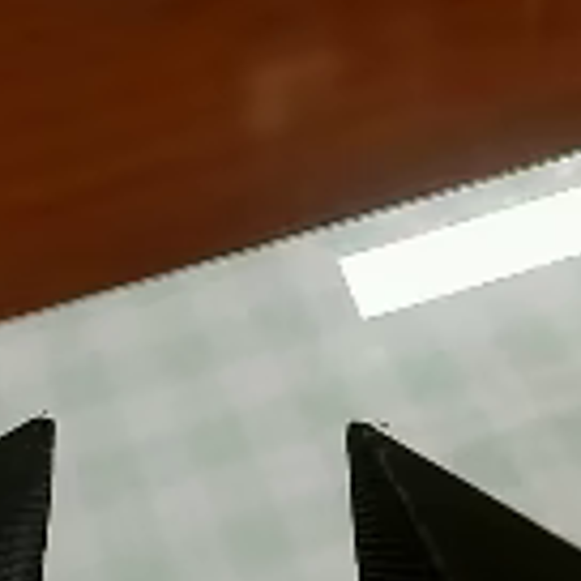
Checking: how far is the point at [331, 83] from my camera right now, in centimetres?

88.6 cm

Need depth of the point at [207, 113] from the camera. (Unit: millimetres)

874 mm

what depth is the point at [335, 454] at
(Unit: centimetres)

68.8 cm

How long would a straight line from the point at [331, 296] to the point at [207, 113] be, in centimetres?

21.3 cm

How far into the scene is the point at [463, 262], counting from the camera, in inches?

30.9 in

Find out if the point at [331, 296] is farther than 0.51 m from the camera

yes

